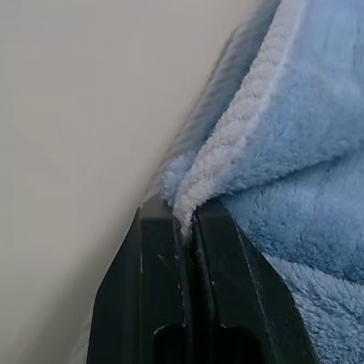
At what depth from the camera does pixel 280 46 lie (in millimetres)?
95

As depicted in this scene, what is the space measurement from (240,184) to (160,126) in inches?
3.09

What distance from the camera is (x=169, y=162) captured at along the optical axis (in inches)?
3.72

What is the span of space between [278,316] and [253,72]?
54mm

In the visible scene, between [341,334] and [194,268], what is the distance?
0.103 ft

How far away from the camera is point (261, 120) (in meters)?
0.084

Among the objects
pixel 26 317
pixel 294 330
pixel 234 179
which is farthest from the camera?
pixel 26 317

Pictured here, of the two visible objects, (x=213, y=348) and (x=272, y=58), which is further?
(x=272, y=58)

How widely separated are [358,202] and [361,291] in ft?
0.071

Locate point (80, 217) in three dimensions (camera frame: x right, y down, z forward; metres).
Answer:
(-0.037, 0.013, 0.141)

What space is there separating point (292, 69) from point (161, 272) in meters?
0.057

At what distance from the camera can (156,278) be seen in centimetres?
6.5

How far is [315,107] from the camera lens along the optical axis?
3.74 inches

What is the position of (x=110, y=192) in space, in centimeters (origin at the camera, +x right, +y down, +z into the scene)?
(-2.7, 0.4, 14.5)

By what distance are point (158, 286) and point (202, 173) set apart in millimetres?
27

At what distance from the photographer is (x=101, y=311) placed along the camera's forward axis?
2.41 inches

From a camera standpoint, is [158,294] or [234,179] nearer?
[158,294]

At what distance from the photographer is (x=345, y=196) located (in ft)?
0.313

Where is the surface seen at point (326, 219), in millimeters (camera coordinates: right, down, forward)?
(31, 8, 90)

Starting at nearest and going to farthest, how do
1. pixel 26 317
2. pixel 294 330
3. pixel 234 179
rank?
1. pixel 294 330
2. pixel 234 179
3. pixel 26 317

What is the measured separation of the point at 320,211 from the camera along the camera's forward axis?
0.299 ft

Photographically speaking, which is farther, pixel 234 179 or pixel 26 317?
pixel 26 317

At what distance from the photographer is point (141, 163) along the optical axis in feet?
0.488
